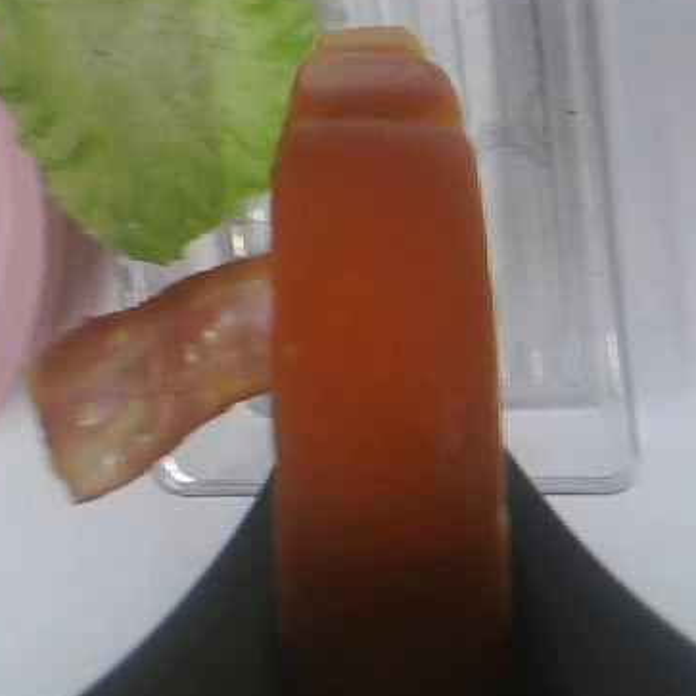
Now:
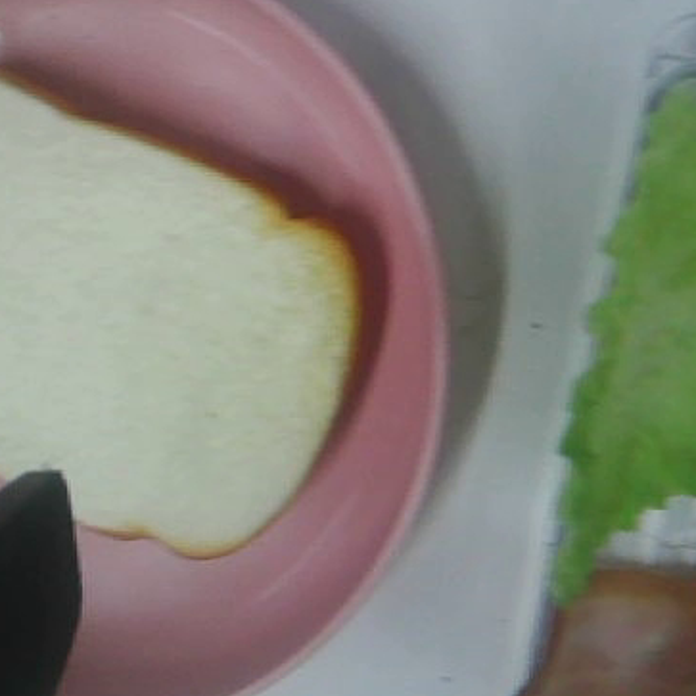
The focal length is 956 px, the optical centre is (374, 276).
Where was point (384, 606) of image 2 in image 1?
hidden
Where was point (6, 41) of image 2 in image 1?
out of view
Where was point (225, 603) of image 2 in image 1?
out of view
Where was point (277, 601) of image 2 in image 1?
out of view
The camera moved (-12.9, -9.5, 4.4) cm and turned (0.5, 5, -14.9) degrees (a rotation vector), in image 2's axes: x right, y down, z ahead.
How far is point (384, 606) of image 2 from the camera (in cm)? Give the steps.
In image 1: hidden, so can't triangulate
Depth ≈ 27.2 cm
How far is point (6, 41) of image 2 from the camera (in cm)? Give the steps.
In image 1: out of view, so can't triangulate
Depth ≈ 26.1 cm
